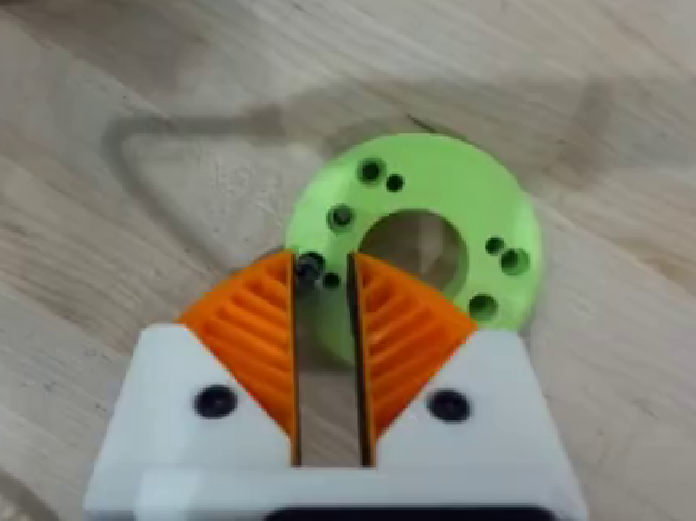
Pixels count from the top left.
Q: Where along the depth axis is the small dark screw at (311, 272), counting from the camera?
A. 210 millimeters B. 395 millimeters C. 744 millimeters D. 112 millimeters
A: A.
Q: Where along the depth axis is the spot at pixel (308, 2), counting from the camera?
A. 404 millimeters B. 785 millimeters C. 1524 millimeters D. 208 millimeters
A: D.
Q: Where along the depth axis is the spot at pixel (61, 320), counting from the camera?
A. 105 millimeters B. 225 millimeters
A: B.
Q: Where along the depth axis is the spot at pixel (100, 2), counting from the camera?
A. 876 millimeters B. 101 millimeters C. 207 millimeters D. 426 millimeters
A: C.
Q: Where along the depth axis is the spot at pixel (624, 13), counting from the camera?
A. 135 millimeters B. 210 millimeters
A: B.
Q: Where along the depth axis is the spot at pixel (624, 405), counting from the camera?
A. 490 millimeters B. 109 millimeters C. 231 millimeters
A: C.
